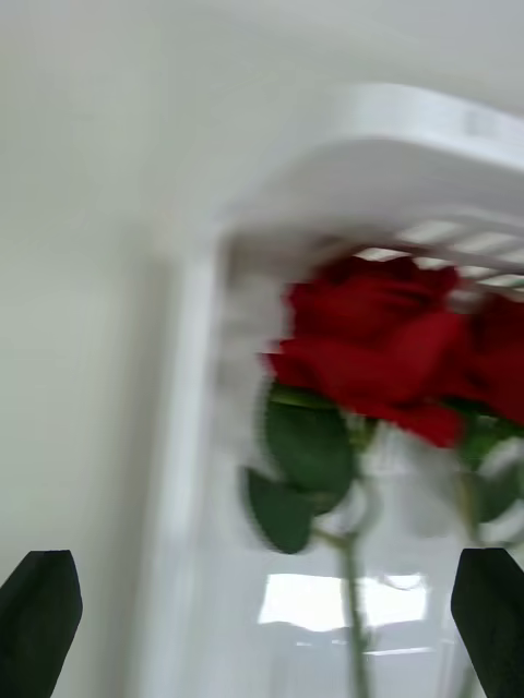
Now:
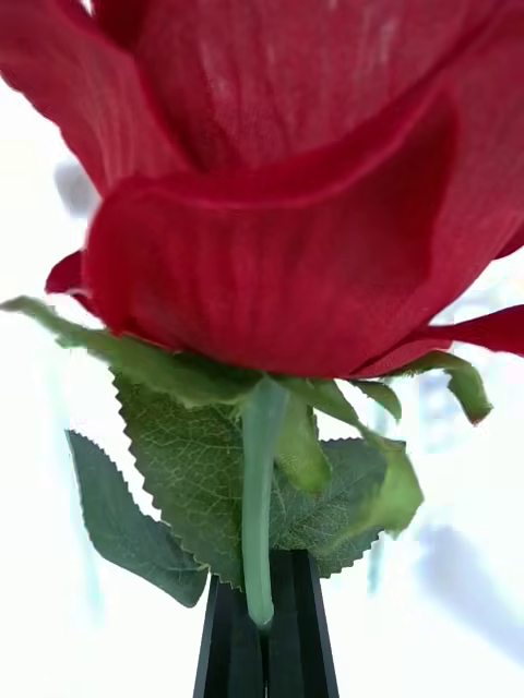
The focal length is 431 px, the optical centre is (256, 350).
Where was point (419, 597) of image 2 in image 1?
out of view
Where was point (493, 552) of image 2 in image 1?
out of view
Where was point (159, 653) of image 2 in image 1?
out of view
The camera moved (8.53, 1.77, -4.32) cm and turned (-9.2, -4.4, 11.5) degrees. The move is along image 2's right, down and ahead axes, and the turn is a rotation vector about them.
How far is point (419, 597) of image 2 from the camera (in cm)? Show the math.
Match in image 1: out of view, so can't triangulate
Depth ≈ 31.6 cm
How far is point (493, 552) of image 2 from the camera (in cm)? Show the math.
Match in image 1: out of view, so can't triangulate
Depth ≈ 29.1 cm
